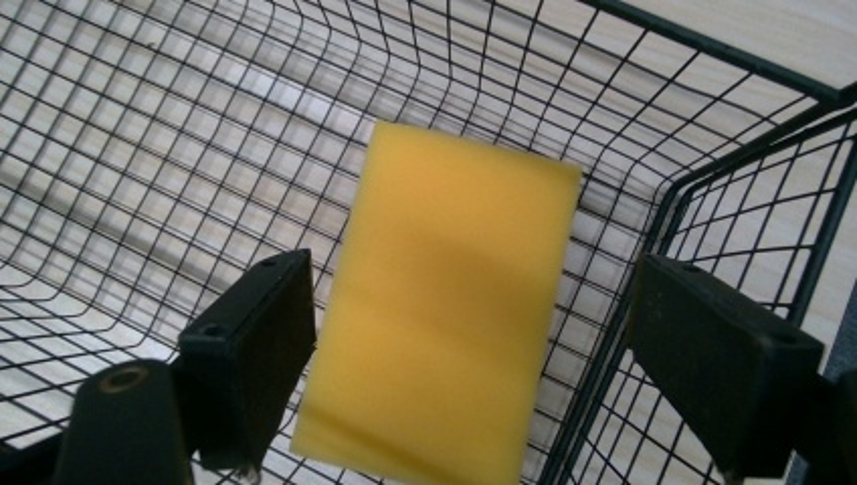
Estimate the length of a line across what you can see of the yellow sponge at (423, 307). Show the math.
Actual size ~ 6.5 cm
Edges: (334, 287), (545, 336)
Size in pixels = sqrt((545 - 334)**2 + (336 - 287)**2) = 217 px
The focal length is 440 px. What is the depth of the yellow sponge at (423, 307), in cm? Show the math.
Depth = focal length * actual size / size in pixels = 440 * 6.5 / 217 = 13.2 cm
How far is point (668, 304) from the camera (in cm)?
8.3
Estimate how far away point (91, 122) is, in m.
0.181
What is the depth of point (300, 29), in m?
0.181
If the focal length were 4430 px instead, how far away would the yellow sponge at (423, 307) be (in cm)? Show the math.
Depth = focal length * actual size / size in pixels = 4430 * 6.5 / 217 = 132.7 cm
